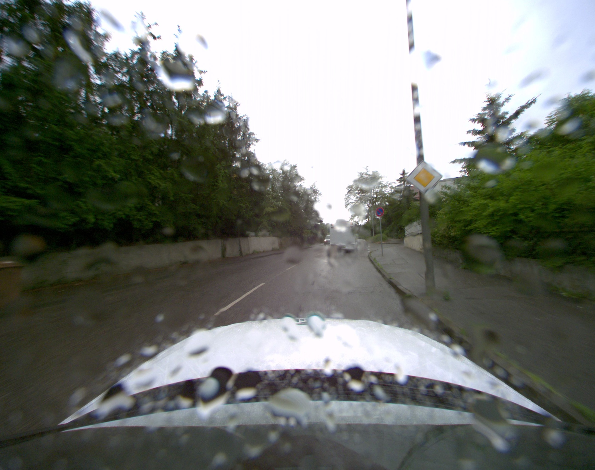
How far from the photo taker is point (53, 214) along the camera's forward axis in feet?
18.9

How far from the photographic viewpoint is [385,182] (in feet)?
17.7

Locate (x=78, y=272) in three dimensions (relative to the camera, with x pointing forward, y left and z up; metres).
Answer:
(7.36, 7.38, -1.25)

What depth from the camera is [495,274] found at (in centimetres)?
669

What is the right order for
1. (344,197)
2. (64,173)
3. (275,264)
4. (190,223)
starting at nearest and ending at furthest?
(64,173) → (190,223) → (275,264) → (344,197)

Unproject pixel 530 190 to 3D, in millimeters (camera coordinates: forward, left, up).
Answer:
(5882, -6054, 1121)

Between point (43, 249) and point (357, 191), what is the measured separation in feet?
162

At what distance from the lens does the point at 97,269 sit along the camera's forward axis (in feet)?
25.8

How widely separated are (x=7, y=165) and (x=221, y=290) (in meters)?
5.91

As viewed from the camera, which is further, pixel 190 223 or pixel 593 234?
pixel 190 223

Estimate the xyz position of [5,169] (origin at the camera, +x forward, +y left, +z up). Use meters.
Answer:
(5.26, 7.00, 1.48)

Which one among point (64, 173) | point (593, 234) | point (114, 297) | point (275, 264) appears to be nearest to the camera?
point (593, 234)

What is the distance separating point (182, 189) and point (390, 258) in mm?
11133

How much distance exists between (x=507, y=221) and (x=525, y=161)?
89.2 inches

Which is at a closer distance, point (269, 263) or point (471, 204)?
point (471, 204)

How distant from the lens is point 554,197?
5517mm

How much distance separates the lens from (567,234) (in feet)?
14.7

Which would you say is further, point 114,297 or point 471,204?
point 471,204

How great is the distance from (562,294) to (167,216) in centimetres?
1258

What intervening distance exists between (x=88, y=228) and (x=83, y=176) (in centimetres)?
232

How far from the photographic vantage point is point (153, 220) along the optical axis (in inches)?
363

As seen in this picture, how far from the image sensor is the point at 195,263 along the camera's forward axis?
41.2 ft

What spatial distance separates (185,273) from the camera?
9.34 m
